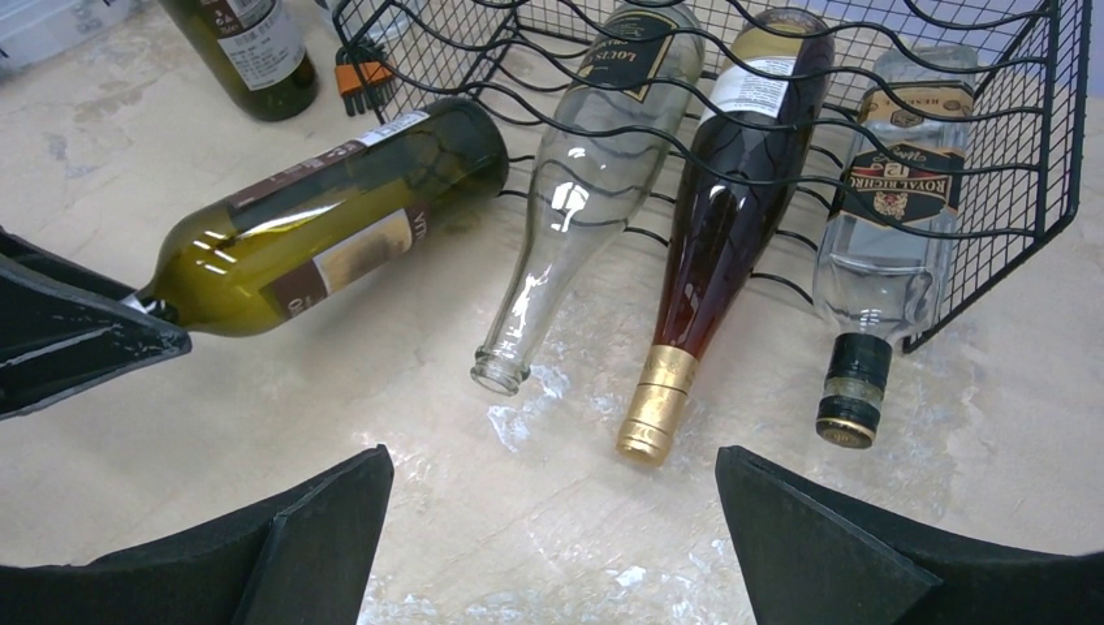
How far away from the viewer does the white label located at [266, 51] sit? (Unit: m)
0.419 metres from the camera.
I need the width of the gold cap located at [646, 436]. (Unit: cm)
Maybe 2.7 centimetres.
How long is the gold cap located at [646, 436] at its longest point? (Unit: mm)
About 65 millimetres, I think.
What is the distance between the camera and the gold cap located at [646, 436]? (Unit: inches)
I'd estimate 12.0 inches.
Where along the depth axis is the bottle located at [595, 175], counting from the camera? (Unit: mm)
Estimated at 349 millimetres.
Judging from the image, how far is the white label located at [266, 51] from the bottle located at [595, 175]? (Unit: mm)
Looks like 276 millimetres.
